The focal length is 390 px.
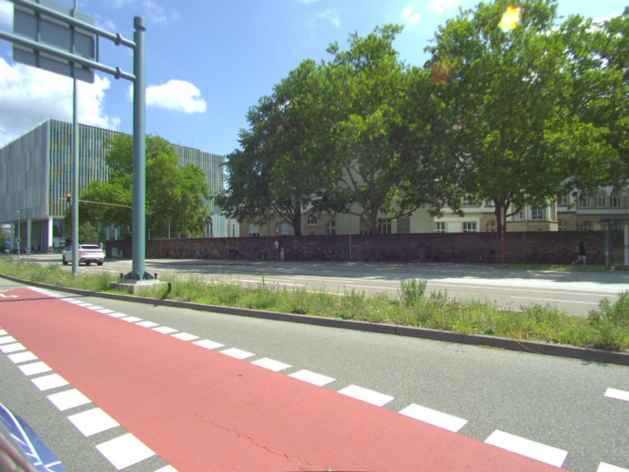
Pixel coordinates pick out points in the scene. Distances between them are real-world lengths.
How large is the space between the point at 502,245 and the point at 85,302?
1014 inches

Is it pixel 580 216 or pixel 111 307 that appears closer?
pixel 111 307

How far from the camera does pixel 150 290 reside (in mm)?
10748

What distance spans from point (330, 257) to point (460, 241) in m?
10.6

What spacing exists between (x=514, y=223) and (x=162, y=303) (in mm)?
53292

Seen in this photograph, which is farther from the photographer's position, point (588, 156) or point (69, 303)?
point (588, 156)

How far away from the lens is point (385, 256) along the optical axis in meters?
31.1

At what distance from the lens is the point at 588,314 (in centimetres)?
729

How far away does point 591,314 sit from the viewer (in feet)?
23.7

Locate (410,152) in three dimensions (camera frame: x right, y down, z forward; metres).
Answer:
(5.84, -4.92, 23.49)

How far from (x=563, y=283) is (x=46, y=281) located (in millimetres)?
19522

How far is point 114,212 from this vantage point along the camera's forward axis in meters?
44.7

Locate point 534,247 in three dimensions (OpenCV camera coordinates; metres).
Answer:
(15.26, 0.77, 26.52)

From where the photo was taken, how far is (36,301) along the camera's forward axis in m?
10.6

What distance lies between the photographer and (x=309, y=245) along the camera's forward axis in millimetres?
35045

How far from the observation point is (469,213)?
55742 millimetres

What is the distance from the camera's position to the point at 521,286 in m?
15.3

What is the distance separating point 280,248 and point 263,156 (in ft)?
27.9

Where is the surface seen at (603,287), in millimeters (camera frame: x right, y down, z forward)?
(10705, 1843, 14063)

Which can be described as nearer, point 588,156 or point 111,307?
point 111,307

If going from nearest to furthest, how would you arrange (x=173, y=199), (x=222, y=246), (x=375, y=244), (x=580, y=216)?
(x=375, y=244) → (x=222, y=246) → (x=173, y=199) → (x=580, y=216)

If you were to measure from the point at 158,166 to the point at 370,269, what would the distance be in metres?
35.3

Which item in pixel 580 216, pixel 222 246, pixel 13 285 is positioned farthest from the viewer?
pixel 580 216
